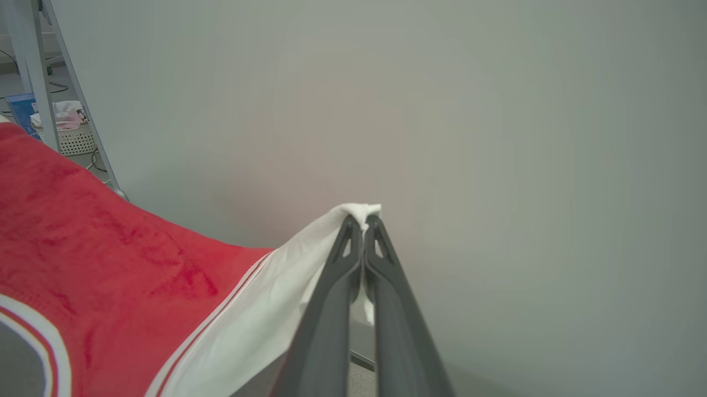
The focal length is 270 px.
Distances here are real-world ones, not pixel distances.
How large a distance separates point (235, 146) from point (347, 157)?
0.644ft

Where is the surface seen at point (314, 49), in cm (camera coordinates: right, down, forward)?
(-4.2, -16.6, 30.3)

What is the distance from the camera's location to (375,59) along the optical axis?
282 millimetres

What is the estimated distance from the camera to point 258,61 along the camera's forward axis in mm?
339

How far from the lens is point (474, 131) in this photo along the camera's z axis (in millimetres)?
277

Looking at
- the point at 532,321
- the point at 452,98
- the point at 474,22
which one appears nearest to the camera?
the point at 474,22

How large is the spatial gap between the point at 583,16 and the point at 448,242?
0.845ft

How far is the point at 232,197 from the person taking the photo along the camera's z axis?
0.495 m

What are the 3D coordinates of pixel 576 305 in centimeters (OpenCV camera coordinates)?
(27.6, 13.3, 32.4)

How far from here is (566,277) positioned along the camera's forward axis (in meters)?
0.312

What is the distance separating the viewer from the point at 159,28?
37.7 cm

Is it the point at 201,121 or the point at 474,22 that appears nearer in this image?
the point at 474,22

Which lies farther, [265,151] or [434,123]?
[265,151]

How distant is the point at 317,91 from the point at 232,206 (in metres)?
0.298

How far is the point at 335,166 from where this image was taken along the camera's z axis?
0.368 metres

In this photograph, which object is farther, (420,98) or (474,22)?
(420,98)

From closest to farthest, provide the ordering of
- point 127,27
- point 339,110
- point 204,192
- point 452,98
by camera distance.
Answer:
point 452,98 → point 339,110 → point 127,27 → point 204,192

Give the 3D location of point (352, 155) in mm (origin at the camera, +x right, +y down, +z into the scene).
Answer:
(0, -54, 348)

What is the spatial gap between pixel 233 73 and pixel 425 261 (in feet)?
1.214

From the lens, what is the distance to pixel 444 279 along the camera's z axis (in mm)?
387

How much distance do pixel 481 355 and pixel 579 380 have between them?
5.30 inches

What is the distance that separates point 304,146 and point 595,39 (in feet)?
1.030

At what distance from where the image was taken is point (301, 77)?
0.325 meters
